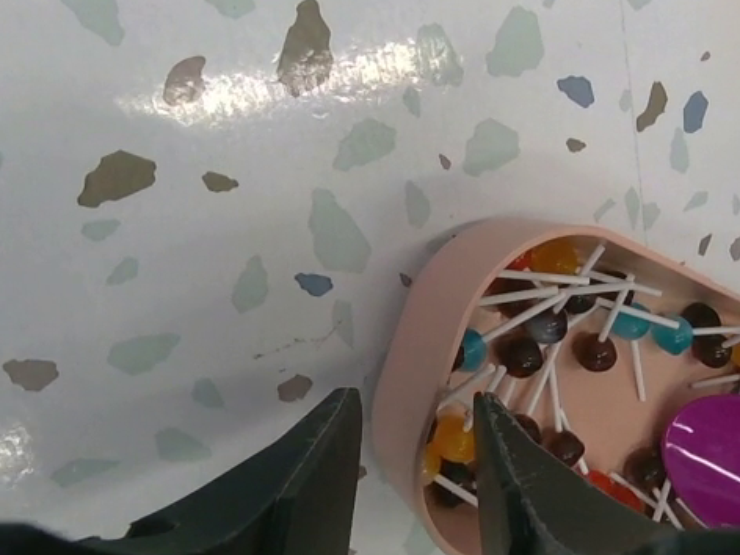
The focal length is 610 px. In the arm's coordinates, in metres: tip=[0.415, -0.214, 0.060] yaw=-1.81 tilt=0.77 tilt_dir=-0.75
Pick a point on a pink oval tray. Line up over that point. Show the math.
Pink oval tray: pixel (409, 375)
Where the gripper would land: (357, 355)
Gap right in the picture ≈ 0.006 m
Gap up in the picture ≈ 0.000 m
Picture right, in the arm's axes = (cos(yaw), sin(yaw)) = (cos(-1.81), sin(-1.81)) = (-0.237, -0.972)
Picture up, in the arm's axes = (-sin(yaw), cos(yaw)) = (0.972, -0.237)
Move = gap right × picture right + gap up × picture up = 0.006 × (-0.237, -0.972) + 0.000 × (0.972, -0.237) = (-0.001, -0.006) m
Target = tip + move = (0.415, -0.214) + (-0.001, -0.006) = (0.414, -0.220) m
Distance to move = √((-0.001)² + (-0.006)²) = 0.006 m
Already lined up (within 0.02 m)? 0.006 < 0.02, so yes
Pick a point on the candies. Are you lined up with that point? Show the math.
Candies: pixel (598, 356)
Where the gripper would land: (357, 355)
Gap right in the picture ≈ 0.082 m
Gap up in the picture ≈ -0.007 m
Picture right, in the arm's axes = (cos(yaw), sin(yaw)) = (cos(-1.81), sin(-1.81)) = (-0.237, -0.972)
Picture up, in the arm's axes = (-sin(yaw), cos(yaw)) = (0.972, -0.237)
Move = gap right × picture right + gap up × picture up = 0.082 × (-0.237, -0.972) + (-0.007) × (0.972, -0.237) = (-0.026, -0.078) m
Target = tip + move = (0.415, -0.214) + (-0.026, -0.078) = (0.389, -0.292) m
Distance to move = √((-0.026)² + (-0.078)²) = 0.082 m
Lined up (within 0.02 m)? 0.082 ≥ 0.02, so no
